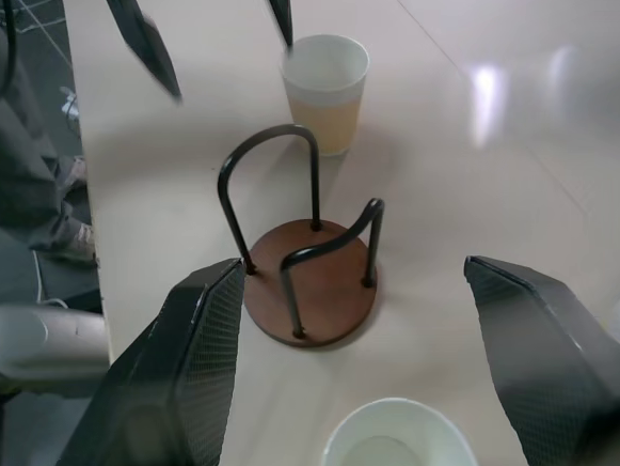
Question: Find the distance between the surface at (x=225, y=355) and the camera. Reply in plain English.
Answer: Along the camera's viewing axis, the surface at (x=225, y=355) is 8.3 cm out.

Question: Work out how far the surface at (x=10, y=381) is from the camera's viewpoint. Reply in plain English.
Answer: Relative to the camera, the surface at (x=10, y=381) sits at a depth of 37.8 cm.

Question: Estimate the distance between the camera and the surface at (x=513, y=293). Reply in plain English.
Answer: The depth at the surface at (x=513, y=293) is 7.9 cm.

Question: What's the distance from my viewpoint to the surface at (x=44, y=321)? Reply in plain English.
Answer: From the lens, the surface at (x=44, y=321) is about 42.1 cm away.

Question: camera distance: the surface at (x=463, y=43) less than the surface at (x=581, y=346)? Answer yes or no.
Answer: No

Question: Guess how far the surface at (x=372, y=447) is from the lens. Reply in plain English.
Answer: The depth of the surface at (x=372, y=447) is 25.9 cm.

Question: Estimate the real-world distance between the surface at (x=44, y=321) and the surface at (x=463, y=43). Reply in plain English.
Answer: The real-world distance between the surface at (x=44, y=321) and the surface at (x=463, y=43) is approximately 54.2 cm.

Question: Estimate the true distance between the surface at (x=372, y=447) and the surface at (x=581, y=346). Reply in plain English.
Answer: Straight-line distance, the surface at (x=372, y=447) to the surface at (x=581, y=346): 22.9 cm.

